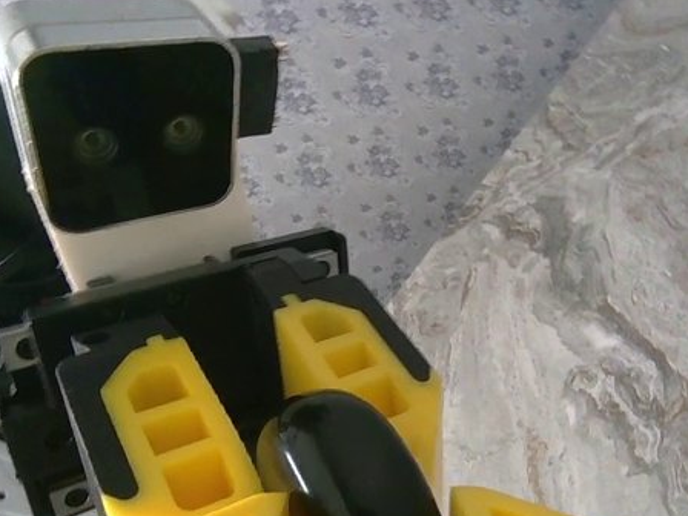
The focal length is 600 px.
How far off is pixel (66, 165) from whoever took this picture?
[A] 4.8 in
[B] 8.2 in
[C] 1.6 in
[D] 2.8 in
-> A
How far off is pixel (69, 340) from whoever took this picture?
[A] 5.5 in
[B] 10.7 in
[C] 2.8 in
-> A
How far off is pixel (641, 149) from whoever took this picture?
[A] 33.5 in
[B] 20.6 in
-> B
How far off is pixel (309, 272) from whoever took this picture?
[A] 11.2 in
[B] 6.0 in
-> B
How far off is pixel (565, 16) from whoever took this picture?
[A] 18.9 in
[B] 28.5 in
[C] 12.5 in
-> B
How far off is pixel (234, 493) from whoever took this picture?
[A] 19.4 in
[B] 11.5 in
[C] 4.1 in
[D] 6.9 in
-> C
